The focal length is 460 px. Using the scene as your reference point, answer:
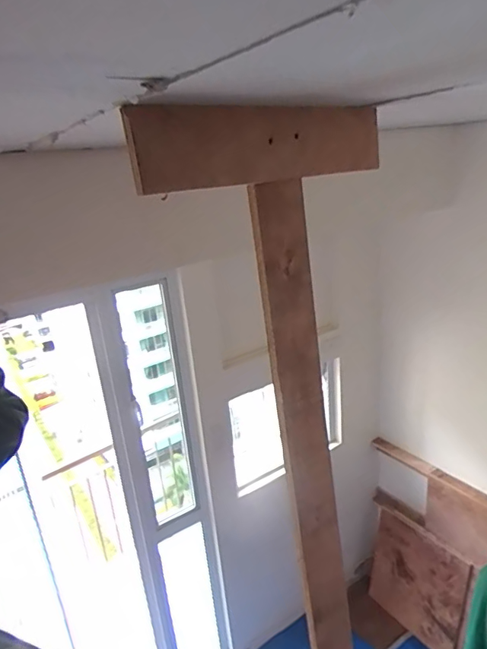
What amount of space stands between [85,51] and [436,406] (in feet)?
7.61

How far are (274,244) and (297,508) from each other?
46.4 cm

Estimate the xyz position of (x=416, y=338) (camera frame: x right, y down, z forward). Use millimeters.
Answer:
(830, 68, 2223)

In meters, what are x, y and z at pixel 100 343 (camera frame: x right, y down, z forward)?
(-0.551, 0.072, 1.789)

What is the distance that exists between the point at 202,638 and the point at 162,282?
1858mm

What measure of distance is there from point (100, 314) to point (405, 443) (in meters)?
1.75

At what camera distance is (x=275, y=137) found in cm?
65.5

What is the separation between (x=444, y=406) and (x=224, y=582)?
140.8cm

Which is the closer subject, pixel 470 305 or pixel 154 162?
pixel 154 162

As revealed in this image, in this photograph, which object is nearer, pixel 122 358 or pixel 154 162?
pixel 154 162

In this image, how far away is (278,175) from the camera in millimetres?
686

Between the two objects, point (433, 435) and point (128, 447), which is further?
point (433, 435)

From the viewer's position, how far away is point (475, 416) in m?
2.14

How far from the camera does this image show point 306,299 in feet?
2.51

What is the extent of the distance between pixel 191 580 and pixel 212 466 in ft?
2.02

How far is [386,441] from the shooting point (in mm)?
2625

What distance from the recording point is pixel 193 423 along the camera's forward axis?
215.8cm

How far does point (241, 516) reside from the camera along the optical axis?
2.29 meters

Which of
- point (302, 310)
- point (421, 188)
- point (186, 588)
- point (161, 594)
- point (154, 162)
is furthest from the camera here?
point (186, 588)

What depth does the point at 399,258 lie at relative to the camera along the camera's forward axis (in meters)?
2.00

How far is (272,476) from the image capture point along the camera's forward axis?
2.29 meters

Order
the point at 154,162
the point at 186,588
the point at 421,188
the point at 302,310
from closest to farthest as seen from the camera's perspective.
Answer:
the point at 154,162, the point at 302,310, the point at 421,188, the point at 186,588

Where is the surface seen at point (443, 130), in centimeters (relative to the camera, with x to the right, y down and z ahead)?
(67.6, -65.8, 156.9)
